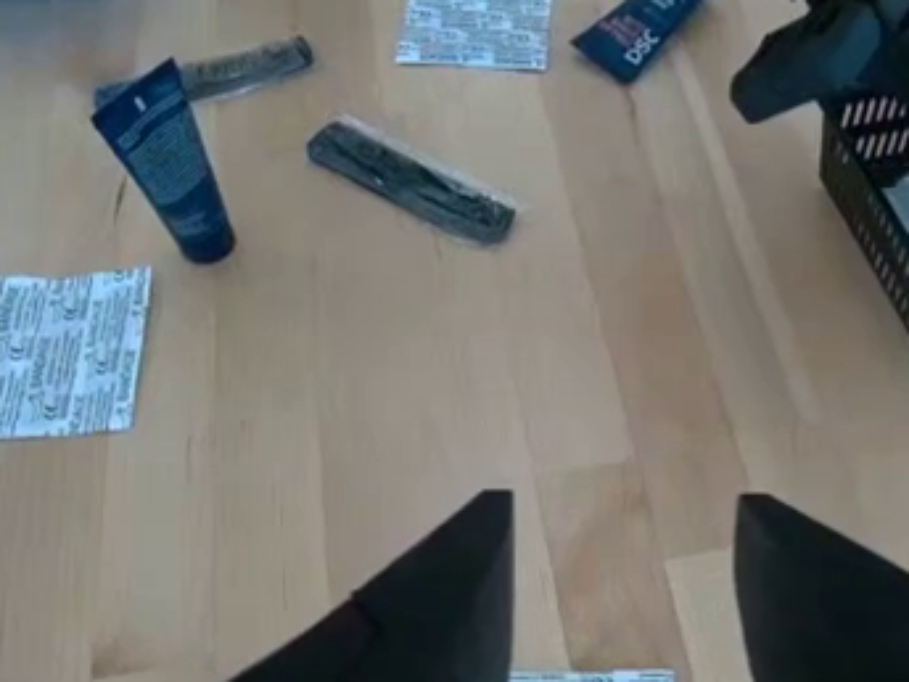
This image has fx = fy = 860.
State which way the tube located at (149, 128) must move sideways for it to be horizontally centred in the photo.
right
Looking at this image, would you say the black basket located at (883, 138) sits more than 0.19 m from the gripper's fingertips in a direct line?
Yes.
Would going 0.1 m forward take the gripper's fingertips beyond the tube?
No.
